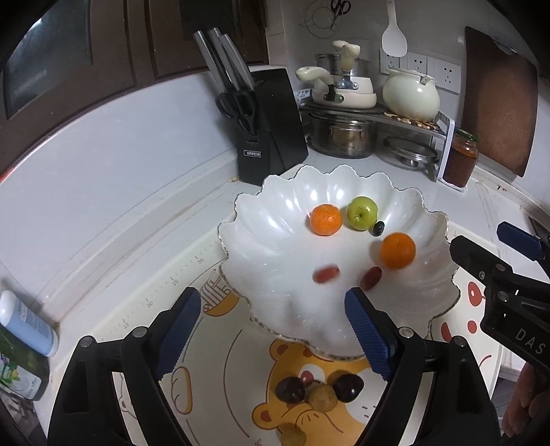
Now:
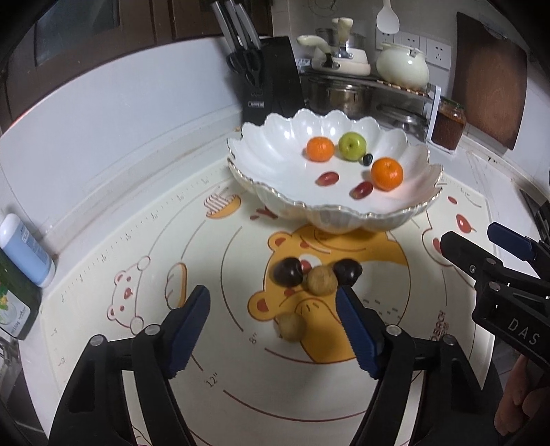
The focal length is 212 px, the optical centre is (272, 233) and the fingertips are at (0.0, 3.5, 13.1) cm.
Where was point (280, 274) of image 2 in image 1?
[282, 395]
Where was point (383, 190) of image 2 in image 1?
[393, 270]
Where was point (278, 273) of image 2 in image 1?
[280, 393]
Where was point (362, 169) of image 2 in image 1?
[371, 240]
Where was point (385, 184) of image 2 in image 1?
[396, 264]
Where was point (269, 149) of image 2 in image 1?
[268, 223]
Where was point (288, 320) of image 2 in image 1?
[289, 438]
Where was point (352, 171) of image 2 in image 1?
[361, 245]
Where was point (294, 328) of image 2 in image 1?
[295, 443]
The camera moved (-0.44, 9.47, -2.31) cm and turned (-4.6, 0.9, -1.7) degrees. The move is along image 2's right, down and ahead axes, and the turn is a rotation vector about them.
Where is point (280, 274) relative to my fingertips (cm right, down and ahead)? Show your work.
Same point in image 1: (282, 395)
Lens distortion: too large to triangulate
Depth ≈ 17.7 cm
Right of the camera ≈ 0.7 cm
Down from the camera ≈ 3.6 cm
From the fingertips = (right, down, depth) - fingertips = (0.7, 3.6, 17.7) - (0.0, 3.5, 13.1) = (0.7, 0.1, 4.6) cm
Would closing now pinch that exact spot? no
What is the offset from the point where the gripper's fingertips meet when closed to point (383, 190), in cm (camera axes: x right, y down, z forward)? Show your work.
Same point in image 1: (393, 270)
Lens distortion: too large to triangulate
Depth ≈ 26.2 cm
Right of the camera ≈ 15.4 cm
Down from the camera ≈ -5.9 cm
From the fingertips = (right, down, depth) - fingertips = (15.4, -5.9, 26.2) - (0.0, 3.5, 13.1) = (15.4, -9.4, 13.1) cm
Would closing now pinch that exact spot? no
